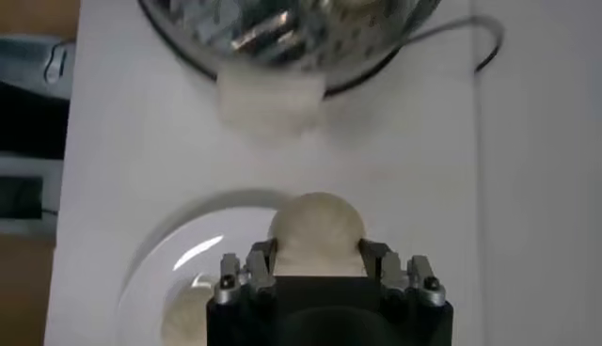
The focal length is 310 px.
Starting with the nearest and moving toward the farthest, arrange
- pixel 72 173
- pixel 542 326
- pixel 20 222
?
pixel 72 173 < pixel 542 326 < pixel 20 222

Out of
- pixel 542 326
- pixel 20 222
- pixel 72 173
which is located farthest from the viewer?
pixel 20 222

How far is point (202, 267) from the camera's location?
0.426 meters

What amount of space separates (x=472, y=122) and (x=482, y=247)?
0.689ft

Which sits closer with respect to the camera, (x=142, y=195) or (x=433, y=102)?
(x=142, y=195)

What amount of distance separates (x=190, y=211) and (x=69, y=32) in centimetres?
115.0

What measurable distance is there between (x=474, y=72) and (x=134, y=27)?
561 millimetres

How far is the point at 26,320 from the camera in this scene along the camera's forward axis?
1081 millimetres

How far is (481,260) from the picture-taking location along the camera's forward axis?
19.63 inches

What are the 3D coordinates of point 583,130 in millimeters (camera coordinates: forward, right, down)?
(541, 494, -78)

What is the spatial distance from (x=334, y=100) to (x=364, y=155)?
0.101m

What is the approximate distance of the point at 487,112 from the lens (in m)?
0.527

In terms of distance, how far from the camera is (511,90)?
0.537 m

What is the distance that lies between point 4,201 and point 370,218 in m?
1.003

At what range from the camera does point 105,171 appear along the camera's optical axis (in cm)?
42.4

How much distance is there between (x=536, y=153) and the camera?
530 mm

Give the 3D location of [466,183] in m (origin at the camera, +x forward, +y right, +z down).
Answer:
(0.514, 0.271, 0.016)

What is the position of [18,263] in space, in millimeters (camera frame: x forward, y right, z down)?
(1088, -1018, 318)

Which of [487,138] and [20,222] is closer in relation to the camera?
[487,138]

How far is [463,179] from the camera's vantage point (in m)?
0.514

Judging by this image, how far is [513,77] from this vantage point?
54.0 cm

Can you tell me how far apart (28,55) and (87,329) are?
0.944m

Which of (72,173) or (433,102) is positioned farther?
(433,102)
